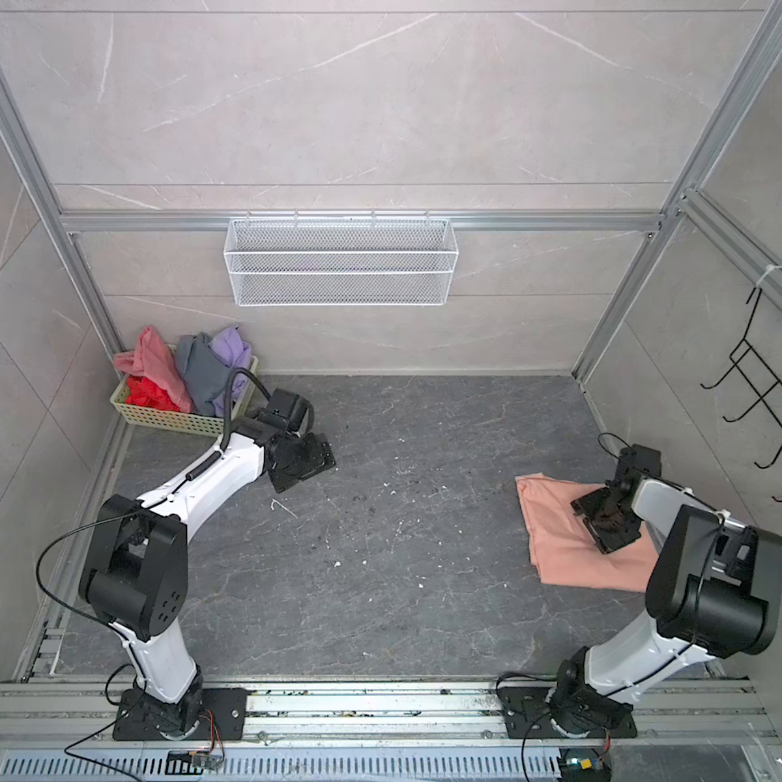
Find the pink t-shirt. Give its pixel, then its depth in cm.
(150, 359), 106.7 cm
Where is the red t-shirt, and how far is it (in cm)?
(139, 391), 101.1 cm
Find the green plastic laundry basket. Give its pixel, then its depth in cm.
(183, 421), 106.5 cm
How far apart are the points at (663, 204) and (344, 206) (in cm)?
62.1
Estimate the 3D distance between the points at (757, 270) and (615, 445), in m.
0.508
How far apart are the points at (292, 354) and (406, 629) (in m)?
0.701
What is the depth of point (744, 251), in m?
0.752
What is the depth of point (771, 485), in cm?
72.6
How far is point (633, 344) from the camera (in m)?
1.066
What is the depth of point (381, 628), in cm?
83.6
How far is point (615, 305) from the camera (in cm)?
108.8
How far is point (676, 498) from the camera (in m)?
0.597
